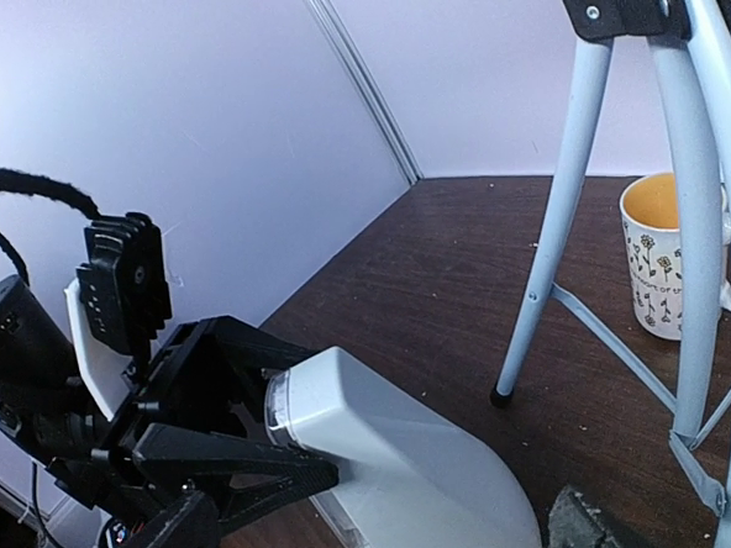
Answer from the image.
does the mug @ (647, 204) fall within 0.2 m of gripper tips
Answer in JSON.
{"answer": false}
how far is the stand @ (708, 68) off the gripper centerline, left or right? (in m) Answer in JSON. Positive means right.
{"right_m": 0.082}
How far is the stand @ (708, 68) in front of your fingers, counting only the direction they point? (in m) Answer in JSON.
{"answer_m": 0.026}
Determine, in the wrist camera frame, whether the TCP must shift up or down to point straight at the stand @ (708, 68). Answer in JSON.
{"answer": "up"}
